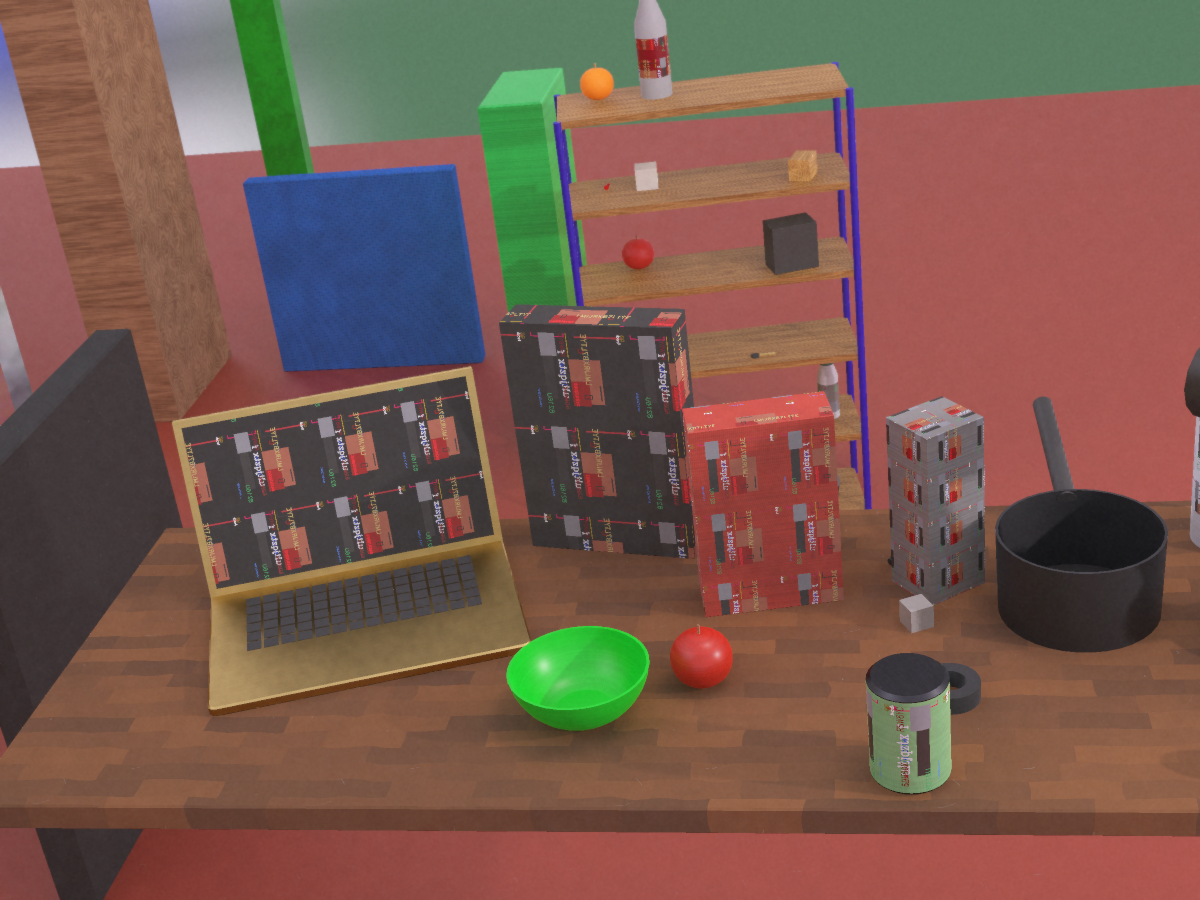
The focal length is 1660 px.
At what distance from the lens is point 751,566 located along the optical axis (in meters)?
1.774

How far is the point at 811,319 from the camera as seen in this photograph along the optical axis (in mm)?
4419

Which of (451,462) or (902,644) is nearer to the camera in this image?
(902,644)

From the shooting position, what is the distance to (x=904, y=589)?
180.6cm

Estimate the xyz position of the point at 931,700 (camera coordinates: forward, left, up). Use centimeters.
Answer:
(145.7, -29.1, -22.0)

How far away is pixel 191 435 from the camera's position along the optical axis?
1.893 meters

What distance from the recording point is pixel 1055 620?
1660mm

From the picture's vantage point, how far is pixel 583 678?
1.710 meters

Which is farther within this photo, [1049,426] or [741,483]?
[1049,426]

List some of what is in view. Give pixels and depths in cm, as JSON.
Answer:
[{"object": "bowl", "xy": [579, 676], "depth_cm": 171.2}, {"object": "cube", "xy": [916, 613], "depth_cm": 172.2}]

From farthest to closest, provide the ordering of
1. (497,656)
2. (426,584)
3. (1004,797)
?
(426,584) → (497,656) → (1004,797)

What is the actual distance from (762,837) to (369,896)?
24.73 inches

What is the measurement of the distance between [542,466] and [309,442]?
271 millimetres

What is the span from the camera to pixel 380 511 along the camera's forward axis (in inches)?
76.57

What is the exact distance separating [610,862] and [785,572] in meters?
1.006

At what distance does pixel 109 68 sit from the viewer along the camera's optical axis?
397.0 cm

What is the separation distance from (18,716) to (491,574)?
98.4cm

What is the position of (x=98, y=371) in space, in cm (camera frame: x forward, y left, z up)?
(271.8, 82.2, 12.9)
